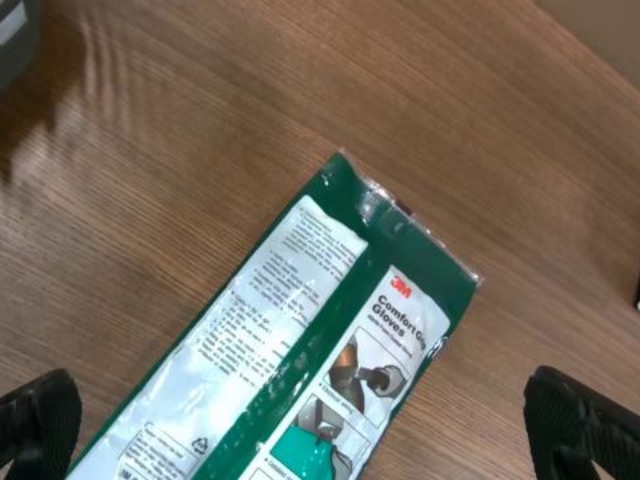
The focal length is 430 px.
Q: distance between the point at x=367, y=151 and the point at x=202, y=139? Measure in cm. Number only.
11.5
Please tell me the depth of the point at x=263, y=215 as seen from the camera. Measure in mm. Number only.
275
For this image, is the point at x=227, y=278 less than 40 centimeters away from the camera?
Yes
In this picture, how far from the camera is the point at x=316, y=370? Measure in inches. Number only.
9.7
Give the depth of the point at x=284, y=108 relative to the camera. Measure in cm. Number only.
29.5
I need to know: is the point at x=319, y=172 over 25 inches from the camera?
No
